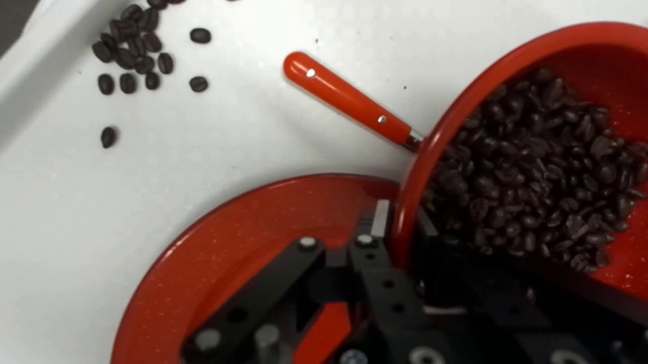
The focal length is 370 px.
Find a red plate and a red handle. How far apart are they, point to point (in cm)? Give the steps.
Red plate: at (311, 205), depth: about 21.4 cm
Red handle: at (307, 72), depth: about 21.0 cm
Difference in the image plane: about 7.6 cm
Depth difference = 21.4 - 21.0 = 0.4 cm
Distance = sqrt(difference in the image plane^2 + depth difference^2) = sqrt(7.6^2 + 0.4^2) = 7.6 cm
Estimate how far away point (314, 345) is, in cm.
24.7
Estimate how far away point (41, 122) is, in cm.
20.3
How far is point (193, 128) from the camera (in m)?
0.217
